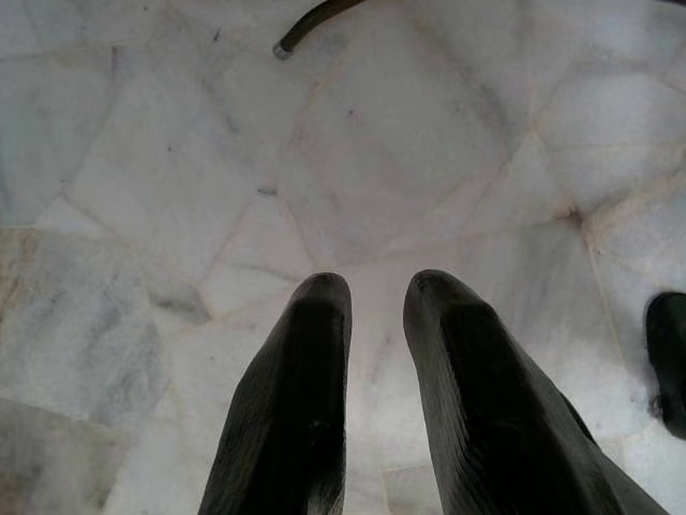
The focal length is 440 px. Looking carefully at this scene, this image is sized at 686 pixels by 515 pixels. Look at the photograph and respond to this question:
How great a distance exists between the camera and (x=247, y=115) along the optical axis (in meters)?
0.746

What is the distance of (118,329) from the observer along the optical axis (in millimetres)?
784

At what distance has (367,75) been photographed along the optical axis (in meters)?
0.703

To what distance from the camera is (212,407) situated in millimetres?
742

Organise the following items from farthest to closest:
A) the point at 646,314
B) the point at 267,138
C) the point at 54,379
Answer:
the point at 54,379 → the point at 267,138 → the point at 646,314

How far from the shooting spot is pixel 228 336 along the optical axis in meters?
0.737

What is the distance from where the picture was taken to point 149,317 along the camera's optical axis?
0.770 meters

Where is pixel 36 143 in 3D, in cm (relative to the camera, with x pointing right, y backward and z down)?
(-61.4, -86.2, -22.6)

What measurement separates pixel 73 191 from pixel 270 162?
41.6 cm

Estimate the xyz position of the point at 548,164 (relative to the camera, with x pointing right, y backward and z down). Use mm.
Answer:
(299, -646, -137)

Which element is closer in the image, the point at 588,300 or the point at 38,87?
the point at 588,300

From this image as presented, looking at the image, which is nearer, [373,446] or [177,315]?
[373,446]

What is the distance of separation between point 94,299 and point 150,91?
401mm

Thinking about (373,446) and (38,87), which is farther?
(38,87)

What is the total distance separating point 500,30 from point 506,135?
171 mm

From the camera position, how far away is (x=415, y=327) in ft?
0.301

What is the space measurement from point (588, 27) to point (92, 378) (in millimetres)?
1012

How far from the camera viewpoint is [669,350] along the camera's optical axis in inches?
23.41

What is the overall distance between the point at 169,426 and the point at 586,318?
699 mm

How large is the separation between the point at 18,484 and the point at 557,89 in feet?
3.881

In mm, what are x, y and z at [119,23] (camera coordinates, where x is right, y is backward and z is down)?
(-438, -838, -451)

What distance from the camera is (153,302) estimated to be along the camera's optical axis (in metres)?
0.770

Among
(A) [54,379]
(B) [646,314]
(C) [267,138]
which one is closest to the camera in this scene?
(B) [646,314]
